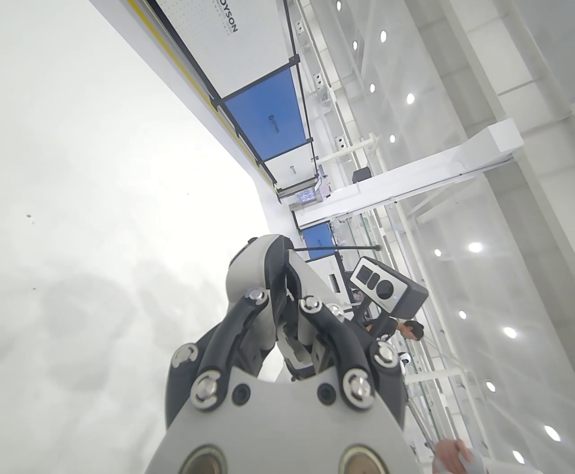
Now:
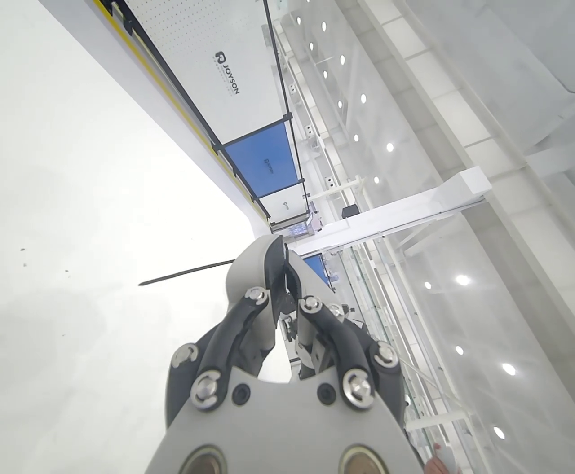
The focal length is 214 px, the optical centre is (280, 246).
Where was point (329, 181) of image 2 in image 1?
[340, 141]
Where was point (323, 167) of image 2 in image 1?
[334, 124]
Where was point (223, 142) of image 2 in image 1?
[222, 95]
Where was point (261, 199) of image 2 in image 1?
[267, 163]
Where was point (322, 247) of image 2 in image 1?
[330, 215]
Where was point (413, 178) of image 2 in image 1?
[432, 136]
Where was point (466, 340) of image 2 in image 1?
[471, 305]
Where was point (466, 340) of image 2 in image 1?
[470, 306]
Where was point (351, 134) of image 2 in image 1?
[366, 83]
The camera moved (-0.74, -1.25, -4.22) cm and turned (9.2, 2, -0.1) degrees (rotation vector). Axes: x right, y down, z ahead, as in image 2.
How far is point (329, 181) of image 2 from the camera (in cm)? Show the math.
In image 1: (340, 141)
Lens distortion: small
With the camera's turn undone = (340, 141) rotated by (-9.2, -2, 0.1) degrees = (329, 182)
Disparity in y = 182 - 181 = 1 px, too small to triangulate
Estimated depth: about 423.7 cm
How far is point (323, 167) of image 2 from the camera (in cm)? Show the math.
In image 1: (334, 124)
Lens distortion: small
With the camera's turn undone = (334, 124) rotated by (-9.2, -2, 0.1) degrees = (323, 167)
Disparity in x = 323 - 323 = 0 px, too small to triangulate
Estimated depth: about 438.0 cm
